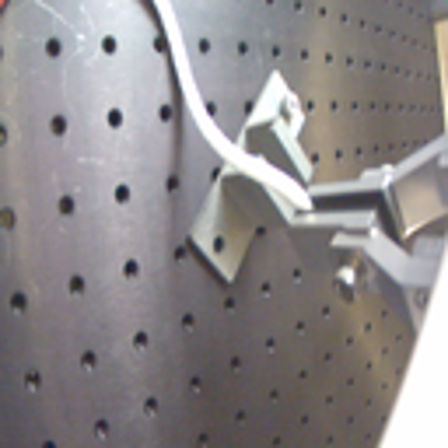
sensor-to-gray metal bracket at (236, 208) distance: 7.1 inches.
